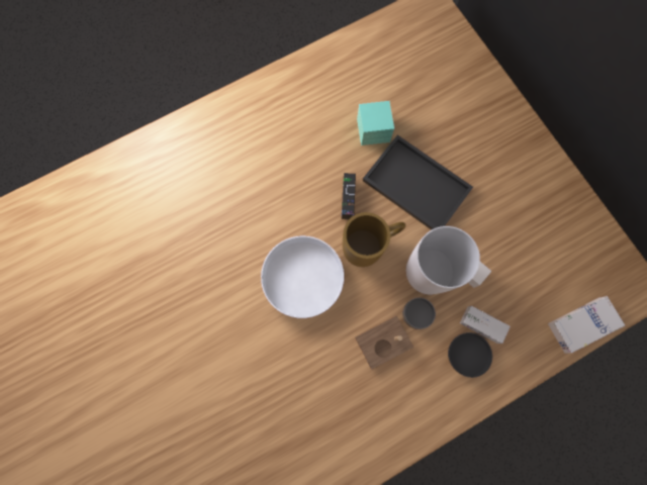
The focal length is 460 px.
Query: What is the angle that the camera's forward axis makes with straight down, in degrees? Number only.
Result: 13
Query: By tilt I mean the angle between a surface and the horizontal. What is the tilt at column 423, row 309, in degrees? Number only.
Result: 1
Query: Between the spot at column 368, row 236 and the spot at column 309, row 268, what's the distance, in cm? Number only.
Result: 11.9
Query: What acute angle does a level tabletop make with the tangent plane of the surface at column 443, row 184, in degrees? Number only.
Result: 0
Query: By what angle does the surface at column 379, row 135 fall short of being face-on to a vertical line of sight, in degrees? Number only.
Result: 90
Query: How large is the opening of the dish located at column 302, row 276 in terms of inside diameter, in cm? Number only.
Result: 13.8
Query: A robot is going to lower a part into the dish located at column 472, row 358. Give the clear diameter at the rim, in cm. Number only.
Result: 7.1
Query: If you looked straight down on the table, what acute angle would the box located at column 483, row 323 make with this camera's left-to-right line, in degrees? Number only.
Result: 29
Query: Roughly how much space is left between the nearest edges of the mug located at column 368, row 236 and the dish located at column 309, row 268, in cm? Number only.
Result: 1.2
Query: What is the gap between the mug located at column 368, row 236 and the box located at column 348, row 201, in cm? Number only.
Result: 1.7
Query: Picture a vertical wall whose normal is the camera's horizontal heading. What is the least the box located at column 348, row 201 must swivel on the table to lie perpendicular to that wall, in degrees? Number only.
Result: 4
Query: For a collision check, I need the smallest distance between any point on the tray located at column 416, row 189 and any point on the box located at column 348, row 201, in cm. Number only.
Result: 1.4
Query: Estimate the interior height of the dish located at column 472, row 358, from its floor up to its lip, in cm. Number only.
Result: 1.2
